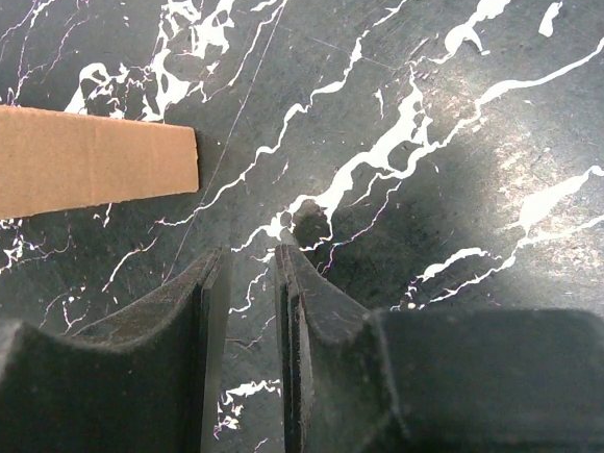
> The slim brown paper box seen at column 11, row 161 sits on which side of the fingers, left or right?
Left
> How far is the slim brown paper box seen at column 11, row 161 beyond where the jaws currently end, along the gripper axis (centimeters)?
0.9 centimetres
